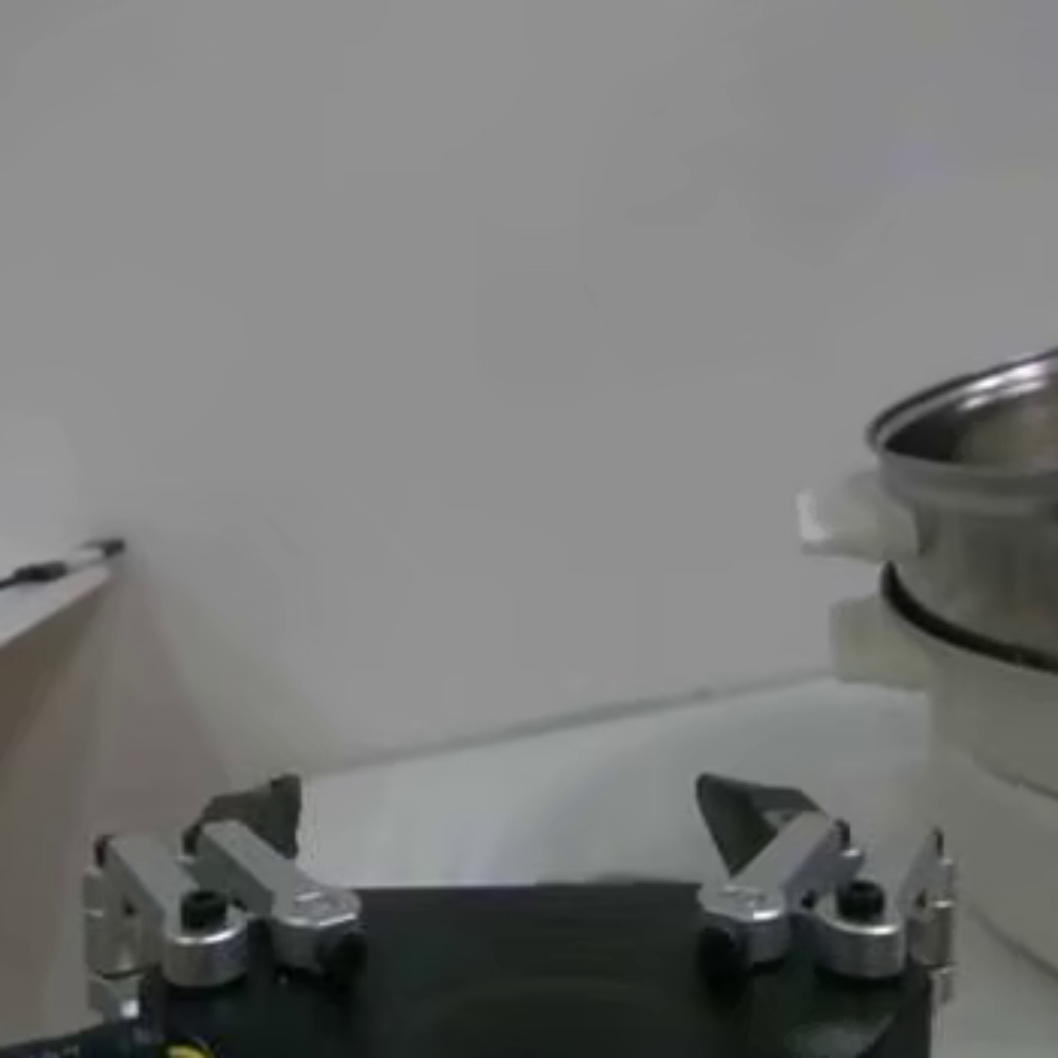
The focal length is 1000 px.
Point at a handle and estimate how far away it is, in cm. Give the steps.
Position in the image: (857, 525)
Edge pixels: (799, 528), (909, 510)
Span in the image = sqrt((909 - 799)^2 + (528 - 510)^2) = 111 px
Actual span ≈ 4.5 cm
Depth = focal length * actual span / span in the image = 1000 * 4.5 / 111 = 40.5 cm
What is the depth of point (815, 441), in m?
0.70
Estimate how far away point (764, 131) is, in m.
0.65
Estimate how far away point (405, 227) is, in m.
0.70
